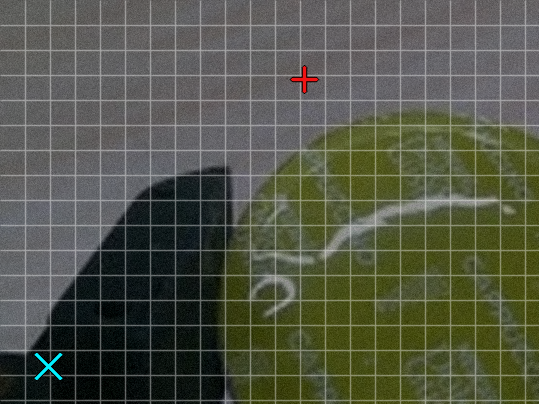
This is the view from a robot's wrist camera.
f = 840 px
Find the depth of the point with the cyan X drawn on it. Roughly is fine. About 7 cm from the camera.
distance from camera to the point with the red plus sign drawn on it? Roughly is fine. The camera is 19 cm from the point with the red plus sign drawn on it.
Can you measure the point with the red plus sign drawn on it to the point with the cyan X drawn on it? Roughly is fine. It comes to 13 cm.
